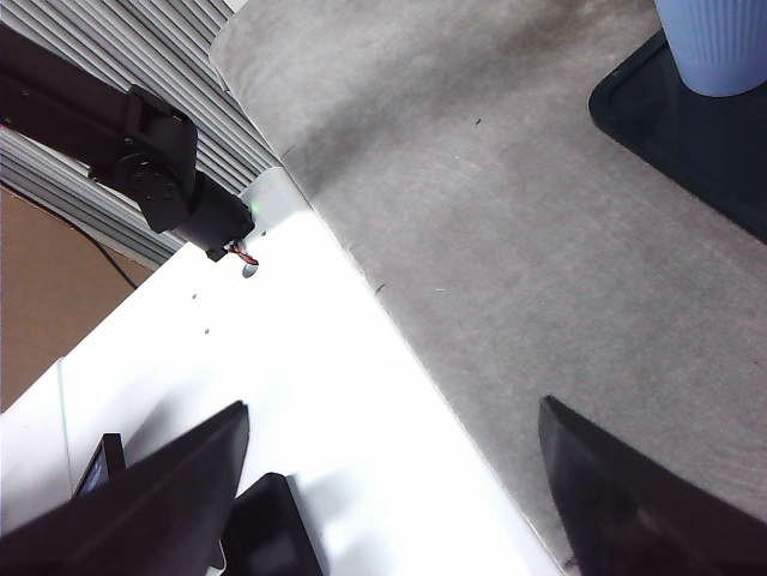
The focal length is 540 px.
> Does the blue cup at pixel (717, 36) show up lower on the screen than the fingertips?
no
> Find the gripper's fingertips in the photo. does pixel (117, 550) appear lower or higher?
lower
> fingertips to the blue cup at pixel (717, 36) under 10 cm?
no
